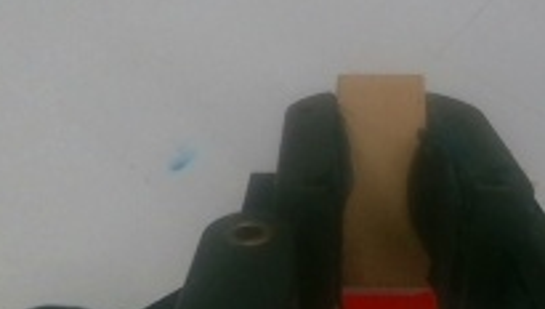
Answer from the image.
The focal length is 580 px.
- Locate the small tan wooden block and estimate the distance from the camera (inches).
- (x=381, y=158), 4 inches
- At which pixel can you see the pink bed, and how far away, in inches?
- I don't see the pink bed anywhere in the frame.
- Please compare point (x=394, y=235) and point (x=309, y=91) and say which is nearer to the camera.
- point (x=394, y=235)
